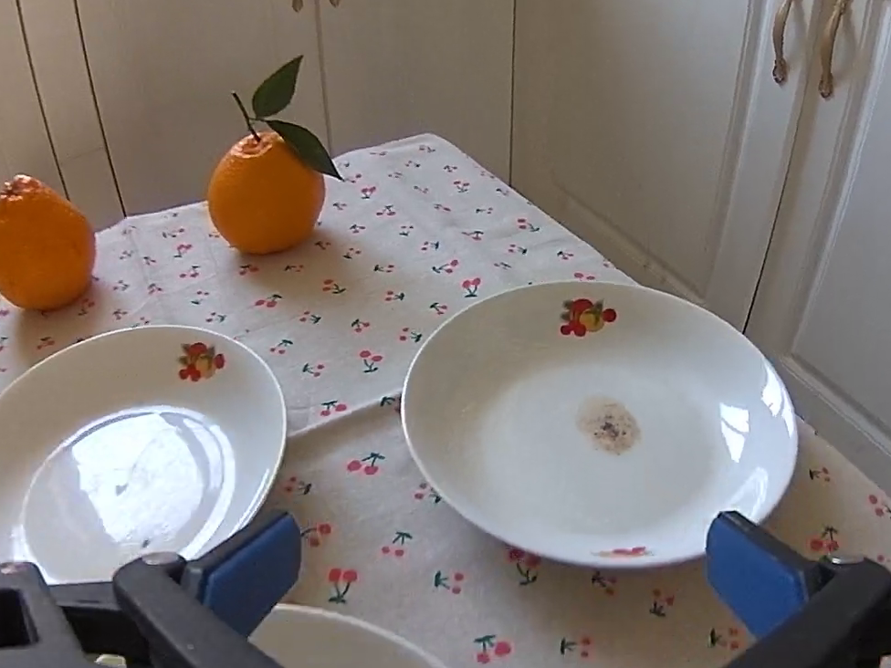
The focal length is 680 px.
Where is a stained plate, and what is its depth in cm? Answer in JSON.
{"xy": [600, 425], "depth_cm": 33.2}
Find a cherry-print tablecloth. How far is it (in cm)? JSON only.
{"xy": [413, 311], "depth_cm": 40.8}
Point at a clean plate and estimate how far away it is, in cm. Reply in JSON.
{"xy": [116, 453], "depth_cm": 31.1}
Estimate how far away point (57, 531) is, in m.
0.270
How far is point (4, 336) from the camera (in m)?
0.378
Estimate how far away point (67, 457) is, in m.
0.307
